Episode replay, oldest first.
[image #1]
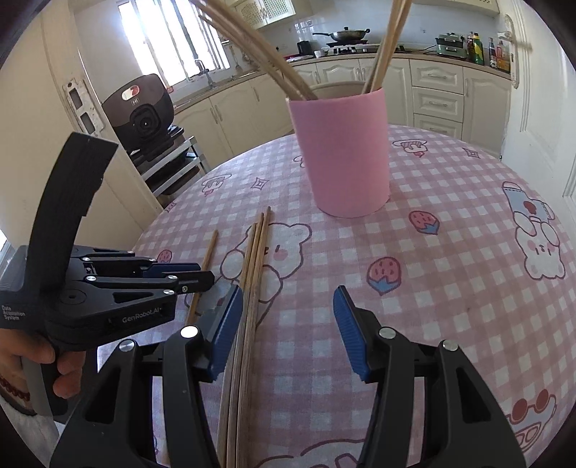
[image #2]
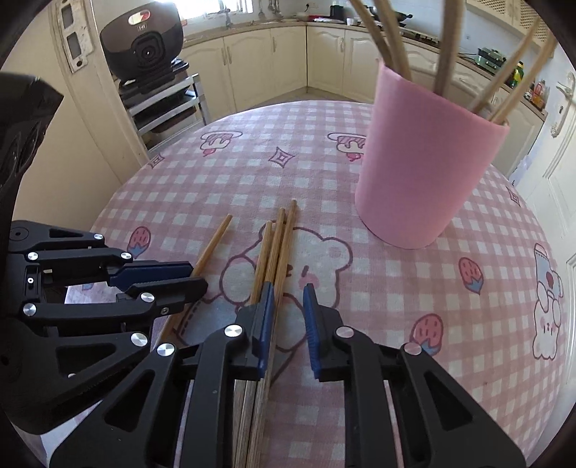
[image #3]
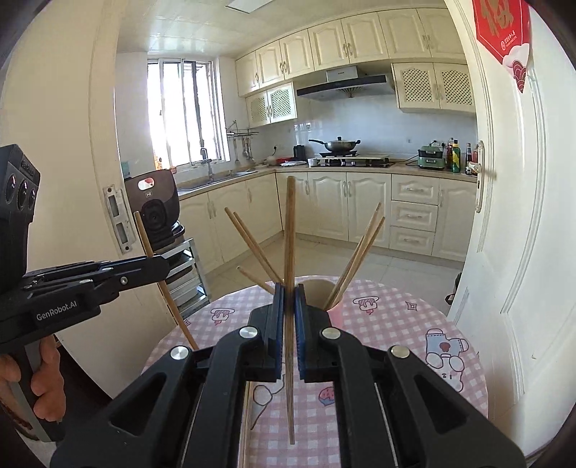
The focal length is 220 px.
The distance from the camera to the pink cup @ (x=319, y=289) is 321mm.
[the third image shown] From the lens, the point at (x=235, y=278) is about 1832mm away.
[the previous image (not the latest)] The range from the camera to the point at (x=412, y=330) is 113mm.
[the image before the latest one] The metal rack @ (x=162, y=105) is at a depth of 602mm.
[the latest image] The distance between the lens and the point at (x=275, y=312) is 92mm.
